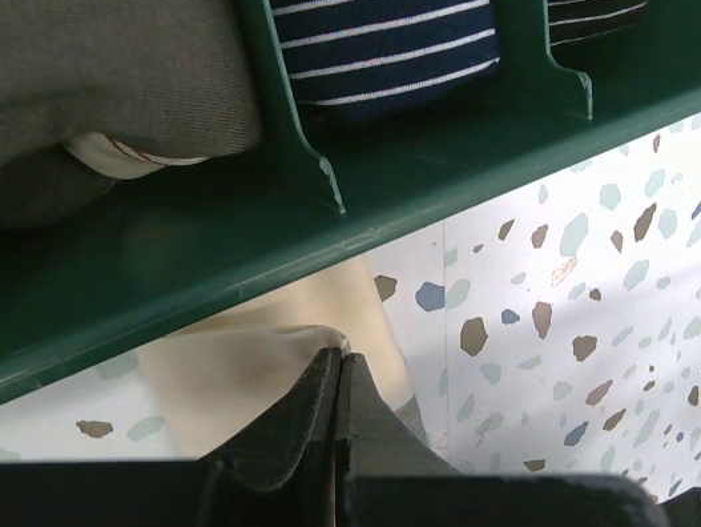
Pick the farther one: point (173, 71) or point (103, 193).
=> point (103, 193)
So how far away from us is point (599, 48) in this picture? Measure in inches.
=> roughly 5.3 inches
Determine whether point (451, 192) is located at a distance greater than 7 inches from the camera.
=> no
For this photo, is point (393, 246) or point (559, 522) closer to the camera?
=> point (559, 522)
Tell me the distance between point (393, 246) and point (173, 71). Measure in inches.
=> roughly 4.7 inches
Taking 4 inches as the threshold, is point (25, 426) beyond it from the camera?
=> yes
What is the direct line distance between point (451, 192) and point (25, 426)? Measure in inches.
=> roughly 5.5 inches
